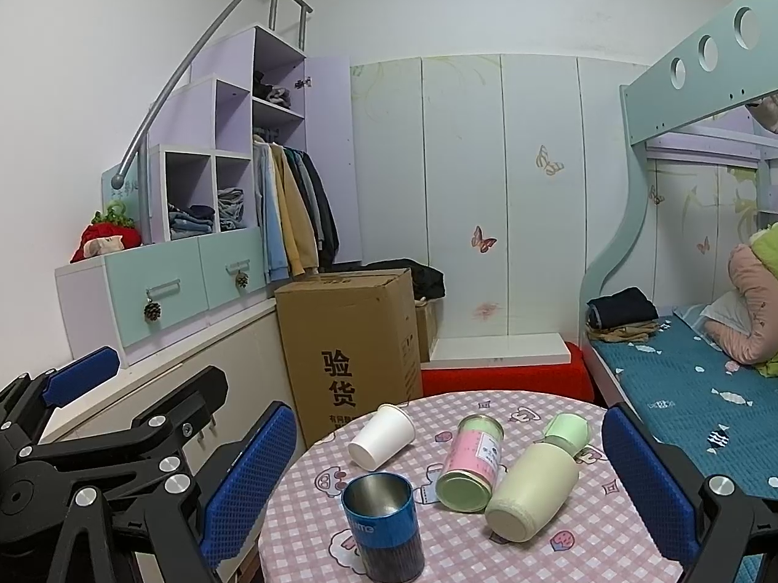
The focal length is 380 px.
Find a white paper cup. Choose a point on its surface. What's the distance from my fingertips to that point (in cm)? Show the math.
Where the fingertips would meet: at (449, 402), depth ≈ 12.9 cm
White paper cup: at (390, 430), depth ≈ 51.6 cm
Forward = object depth - fingertip depth = 51.6 - 12.9 = 38.7 cm
Right of the fingertips ≈ -8.0 cm
Down from the fingertips ≈ 15.2 cm
Distance = √(forward² + right² + down²) = √(38.7² + (-8.0)² + 15.2²) = 42.3 cm
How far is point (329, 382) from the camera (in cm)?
130.3
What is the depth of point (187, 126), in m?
1.021
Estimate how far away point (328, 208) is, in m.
1.721
